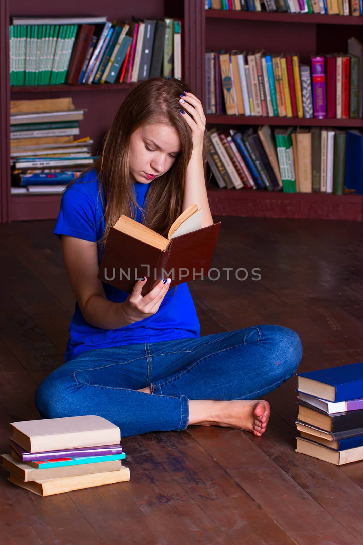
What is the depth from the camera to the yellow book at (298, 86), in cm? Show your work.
Edge pixels: (295, 55), (300, 117)
Physical span parallel to the image plane: about 31.3 cm
Span in the image = sqrt((300 - 295)^2 + (117 - 55)^2) = 62 px
Focal length: about 1370 px
Distance = focal length * physical span / span in the image = 1370 * 31.3 / 62 = 691.6 cm
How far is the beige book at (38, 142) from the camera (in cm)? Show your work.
Edge pixels: (10, 144), (73, 138)
Physical span parallel to the image plane: about 31.7 cm
Span in the image = sqrt((73 - 10)^2 + (144 - 138)^2) = 63 px
Distance = focal length * physical span / span in the image = 1370 * 31.7 / 63 = 689.3 cm
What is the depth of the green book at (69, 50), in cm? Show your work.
Edge pixels: (74, 24), (60, 82)
Physical span parallel to the image plane: about 29.0 cm
Span in the image = sqrt((74 - 60)^2 + (82 - 24)^2) = 60 px
Distance = focal length * physical span / span in the image = 1370 * 29.0 / 60 = 662.2 cm
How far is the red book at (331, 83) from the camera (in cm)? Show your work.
Edge pixels: (330, 55), (330, 118)
Physical span parallel to the image plane: about 31.4 cm
Span in the image = 118 - 55 = 63 px
Distance = focal length * physical span / span in the image = 1370 * 31.4 / 63 = 682.8 cm
